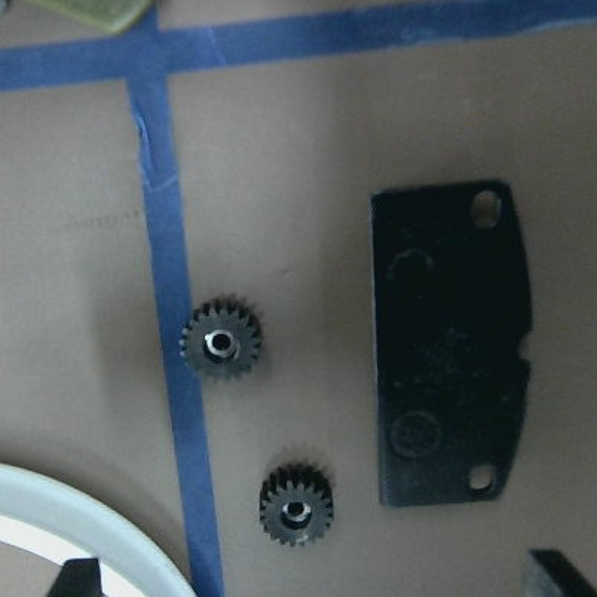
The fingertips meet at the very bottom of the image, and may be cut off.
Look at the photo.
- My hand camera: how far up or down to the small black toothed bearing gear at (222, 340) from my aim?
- up: 4.9 centimeters
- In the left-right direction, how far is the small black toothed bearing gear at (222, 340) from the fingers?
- left: 2.1 centimeters
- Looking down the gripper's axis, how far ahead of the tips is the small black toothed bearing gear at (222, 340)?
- 3.3 centimeters
